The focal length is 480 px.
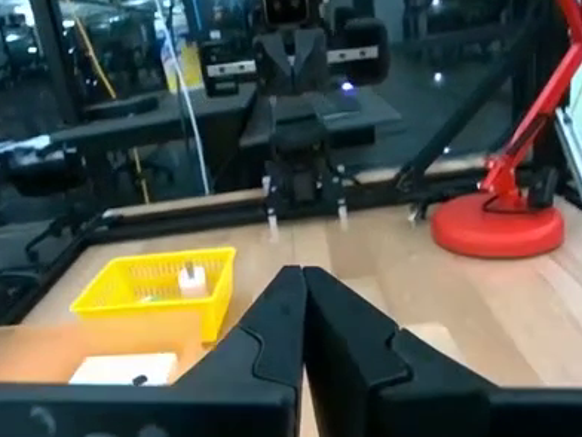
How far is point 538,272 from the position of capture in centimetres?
51.5

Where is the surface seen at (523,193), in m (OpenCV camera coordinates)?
(0.287, -0.031, 0.616)

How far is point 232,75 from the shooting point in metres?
0.490

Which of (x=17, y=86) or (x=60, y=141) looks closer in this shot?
(x=60, y=141)

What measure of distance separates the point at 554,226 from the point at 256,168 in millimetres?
662

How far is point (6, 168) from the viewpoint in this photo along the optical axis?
187.2cm

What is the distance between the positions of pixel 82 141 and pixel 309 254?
68.6 cm

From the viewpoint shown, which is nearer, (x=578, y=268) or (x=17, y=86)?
(x=578, y=268)

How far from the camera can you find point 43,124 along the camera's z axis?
2.944 m

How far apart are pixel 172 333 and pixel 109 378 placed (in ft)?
0.204

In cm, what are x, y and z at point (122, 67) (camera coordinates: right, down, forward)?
(-95.1, -84.7, 261.4)

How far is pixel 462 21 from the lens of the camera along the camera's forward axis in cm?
292.2

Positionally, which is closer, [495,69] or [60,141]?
[495,69]

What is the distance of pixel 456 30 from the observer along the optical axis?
293.8cm

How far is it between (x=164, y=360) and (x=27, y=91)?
123.78 inches

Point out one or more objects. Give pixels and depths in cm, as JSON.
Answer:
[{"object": "red desk lamp", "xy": [512, 219], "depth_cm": 57.1}]

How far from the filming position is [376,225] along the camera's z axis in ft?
2.244

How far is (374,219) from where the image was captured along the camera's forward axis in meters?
0.702
